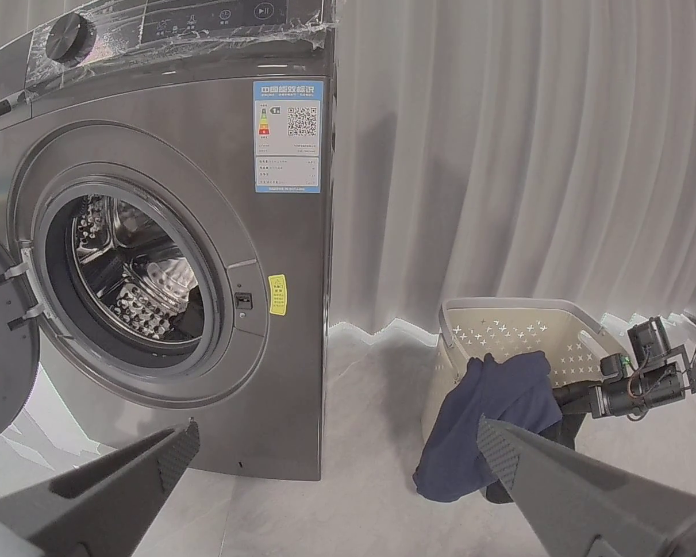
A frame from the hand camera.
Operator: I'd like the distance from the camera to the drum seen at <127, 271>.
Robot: 0.654 m
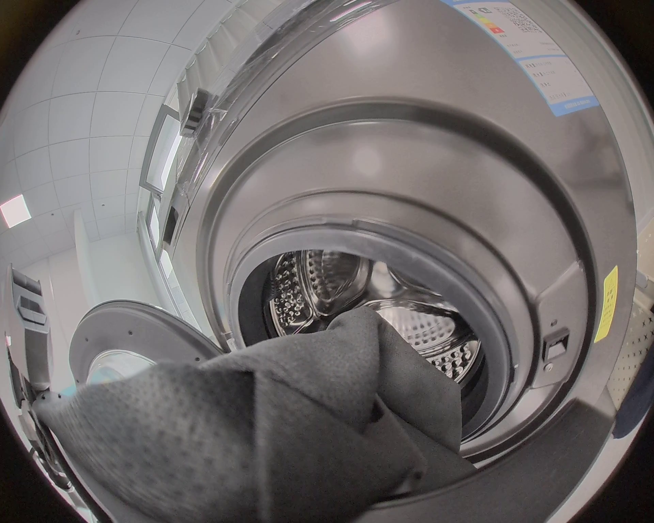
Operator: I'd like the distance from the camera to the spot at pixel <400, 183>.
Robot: 0.092 m
